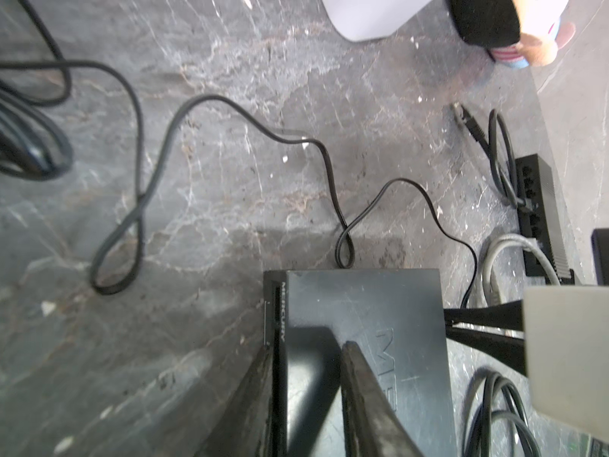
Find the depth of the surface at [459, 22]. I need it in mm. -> 275 mm.
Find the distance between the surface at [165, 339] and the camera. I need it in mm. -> 88 mm.
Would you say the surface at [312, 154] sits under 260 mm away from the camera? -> Yes.
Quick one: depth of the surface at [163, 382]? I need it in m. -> 0.087 m.
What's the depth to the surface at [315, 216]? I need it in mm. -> 131 mm.
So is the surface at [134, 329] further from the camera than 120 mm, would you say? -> No.
